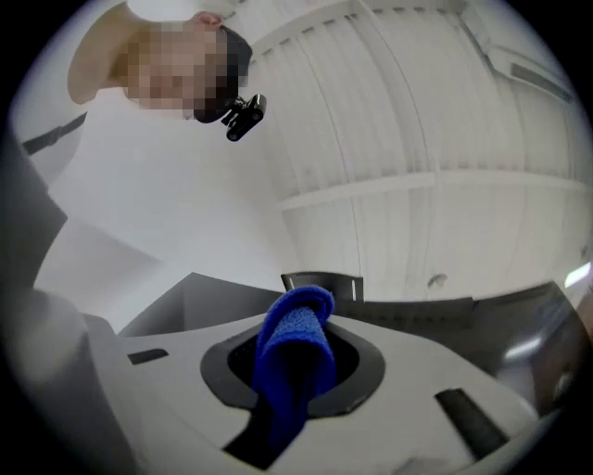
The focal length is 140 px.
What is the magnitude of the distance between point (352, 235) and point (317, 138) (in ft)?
3.315

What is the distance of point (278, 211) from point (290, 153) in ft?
2.038

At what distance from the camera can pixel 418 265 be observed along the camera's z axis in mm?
1192

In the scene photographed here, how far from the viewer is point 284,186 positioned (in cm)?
149.1

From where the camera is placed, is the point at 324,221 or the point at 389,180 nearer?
the point at 389,180

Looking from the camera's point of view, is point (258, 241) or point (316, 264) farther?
point (316, 264)

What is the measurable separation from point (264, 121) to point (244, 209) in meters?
1.054

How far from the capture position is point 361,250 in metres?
1.415

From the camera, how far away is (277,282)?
1340 millimetres

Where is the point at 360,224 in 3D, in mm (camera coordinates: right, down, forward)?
(635, -130, 1313)

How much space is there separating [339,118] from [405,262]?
1541 mm

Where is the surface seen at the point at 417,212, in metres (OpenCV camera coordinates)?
(1.093, -0.228, 1.027)

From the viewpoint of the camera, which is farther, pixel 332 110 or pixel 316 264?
pixel 316 264

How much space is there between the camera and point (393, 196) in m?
1.076

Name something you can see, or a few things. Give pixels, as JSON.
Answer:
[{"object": "blue cloth", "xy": [295, 357]}]

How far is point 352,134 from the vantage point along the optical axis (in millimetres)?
1006

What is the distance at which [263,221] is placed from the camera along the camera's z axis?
1222mm

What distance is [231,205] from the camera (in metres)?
0.938
